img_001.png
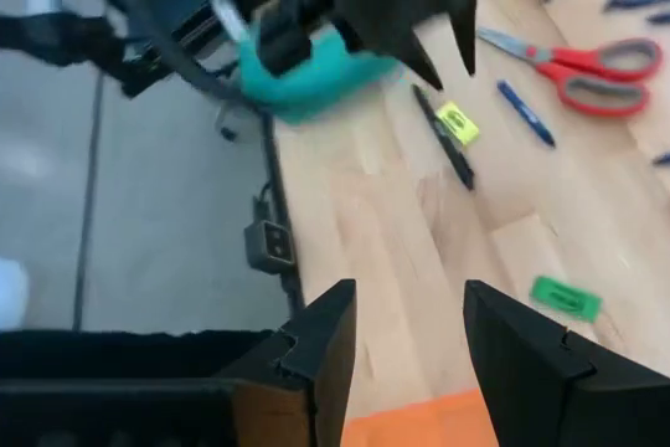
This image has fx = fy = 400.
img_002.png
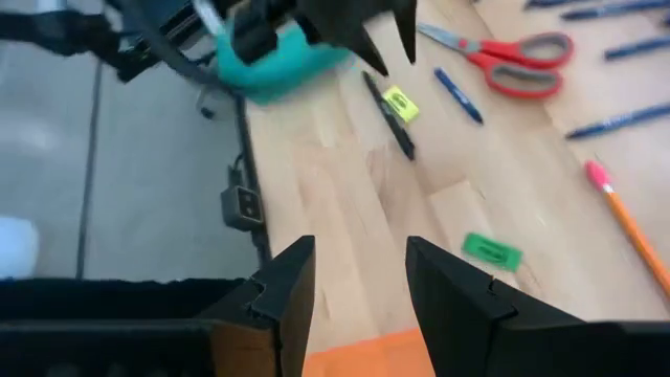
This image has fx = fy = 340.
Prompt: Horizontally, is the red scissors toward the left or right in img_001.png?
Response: right

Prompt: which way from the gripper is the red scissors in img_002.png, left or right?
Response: right

